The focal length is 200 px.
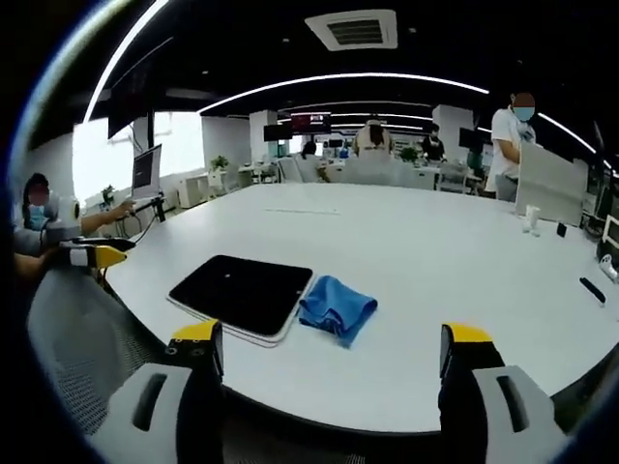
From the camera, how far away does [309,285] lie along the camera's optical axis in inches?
12.15

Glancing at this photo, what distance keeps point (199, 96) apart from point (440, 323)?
5.812m

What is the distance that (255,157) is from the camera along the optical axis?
21.018 ft

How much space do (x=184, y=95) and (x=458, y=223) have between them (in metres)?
5.562

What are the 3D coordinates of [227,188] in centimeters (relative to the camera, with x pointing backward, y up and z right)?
(-346.0, 87.2, -172.9)

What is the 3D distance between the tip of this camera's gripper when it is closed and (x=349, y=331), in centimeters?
10.7

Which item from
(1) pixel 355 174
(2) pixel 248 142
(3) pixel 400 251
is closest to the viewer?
(3) pixel 400 251

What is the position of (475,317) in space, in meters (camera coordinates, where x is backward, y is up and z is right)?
(-0.208, -0.117, 0.219)

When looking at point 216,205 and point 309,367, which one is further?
point 216,205

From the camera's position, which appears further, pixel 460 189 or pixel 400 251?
pixel 460 189

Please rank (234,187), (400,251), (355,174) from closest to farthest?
(400,251) < (355,174) < (234,187)

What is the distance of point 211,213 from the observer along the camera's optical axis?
2.544 feet

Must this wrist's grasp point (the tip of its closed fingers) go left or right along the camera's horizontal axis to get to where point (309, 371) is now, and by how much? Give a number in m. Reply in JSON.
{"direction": "left", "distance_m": 0.022}

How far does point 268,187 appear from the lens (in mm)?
1310

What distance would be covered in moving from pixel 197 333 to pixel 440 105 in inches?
251.05

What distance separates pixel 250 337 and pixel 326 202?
26.33 inches

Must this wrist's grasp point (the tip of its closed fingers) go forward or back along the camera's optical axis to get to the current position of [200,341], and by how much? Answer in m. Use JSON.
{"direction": "back", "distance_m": 0.050}

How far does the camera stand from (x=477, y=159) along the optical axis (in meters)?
2.910

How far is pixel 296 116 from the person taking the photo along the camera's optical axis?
289.4 cm

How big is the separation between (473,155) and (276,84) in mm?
4631

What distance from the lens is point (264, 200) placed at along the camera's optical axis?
3.000ft

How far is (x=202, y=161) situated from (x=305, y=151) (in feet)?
12.837

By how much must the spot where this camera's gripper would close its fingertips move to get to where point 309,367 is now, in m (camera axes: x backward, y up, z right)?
(-0.052, -0.084, -0.022)

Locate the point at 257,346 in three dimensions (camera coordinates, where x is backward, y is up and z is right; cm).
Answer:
(-20.5, -13.2, -7.3)

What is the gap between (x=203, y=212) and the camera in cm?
80.7

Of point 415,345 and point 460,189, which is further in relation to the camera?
point 460,189

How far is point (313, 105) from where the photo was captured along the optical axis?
549.5 centimetres
